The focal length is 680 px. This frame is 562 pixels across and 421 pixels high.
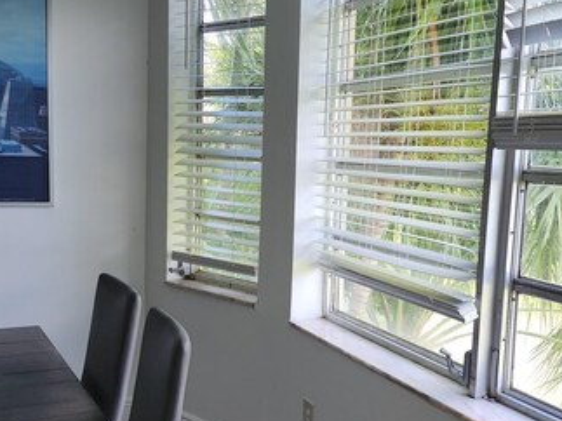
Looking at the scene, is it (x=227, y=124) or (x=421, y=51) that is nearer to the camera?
(x=421, y=51)

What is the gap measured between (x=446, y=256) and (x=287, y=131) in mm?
862

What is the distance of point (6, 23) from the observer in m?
2.88

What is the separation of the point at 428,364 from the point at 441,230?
0.40 meters

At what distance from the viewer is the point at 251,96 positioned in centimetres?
282

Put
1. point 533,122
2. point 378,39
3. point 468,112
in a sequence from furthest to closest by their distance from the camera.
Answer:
point 378,39 → point 468,112 → point 533,122

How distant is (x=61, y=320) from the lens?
10.2 feet

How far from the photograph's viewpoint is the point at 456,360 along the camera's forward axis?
1.90 m

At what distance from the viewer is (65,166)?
10.0ft

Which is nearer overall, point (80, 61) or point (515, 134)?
point (515, 134)

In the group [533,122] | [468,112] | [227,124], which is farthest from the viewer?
[227,124]

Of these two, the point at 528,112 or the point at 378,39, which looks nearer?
the point at 528,112

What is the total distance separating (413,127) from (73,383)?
124cm

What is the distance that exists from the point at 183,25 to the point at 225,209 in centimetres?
85

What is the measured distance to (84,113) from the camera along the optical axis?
3.08 meters

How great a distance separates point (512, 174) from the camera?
172 cm

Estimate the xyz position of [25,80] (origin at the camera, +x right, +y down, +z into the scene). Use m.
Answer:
(-1.10, -0.55, 2.93)

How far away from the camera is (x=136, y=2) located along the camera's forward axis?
10.4ft

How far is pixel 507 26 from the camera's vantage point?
1.70m

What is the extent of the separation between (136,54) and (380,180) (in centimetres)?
148

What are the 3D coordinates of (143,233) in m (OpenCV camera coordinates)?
(-0.66, 0.12, 3.25)

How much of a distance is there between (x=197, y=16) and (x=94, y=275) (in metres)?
1.27

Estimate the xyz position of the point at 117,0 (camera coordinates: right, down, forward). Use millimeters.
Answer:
(-741, -944, 3122)
